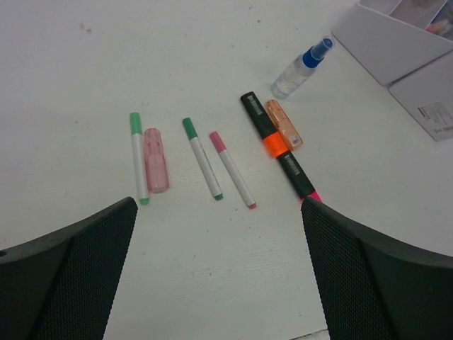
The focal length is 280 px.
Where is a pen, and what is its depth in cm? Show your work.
Location: (195, 144)
Endpoints: (184, 118), (219, 199)
Size in the image = √((219 − 184)² + (199 − 118)²) = 88 px
Actual size ≈ 12.2 cm
Distance = focal length × actual size ÷ size in the image = 280 × 12.2 ÷ 88 = 38.8 cm
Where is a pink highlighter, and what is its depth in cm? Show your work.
Location: (154, 157)
Endpoints: (151, 128), (159, 192)
Size in the image = √((159 − 151)² + (192 − 128)²) = 64 px
Actual size ≈ 8.6 cm
Distance = focal length × actual size ÷ size in the image = 280 × 8.6 ÷ 64 = 37.6 cm
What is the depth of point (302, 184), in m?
0.408
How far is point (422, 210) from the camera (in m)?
0.481
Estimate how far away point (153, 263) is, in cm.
35.0
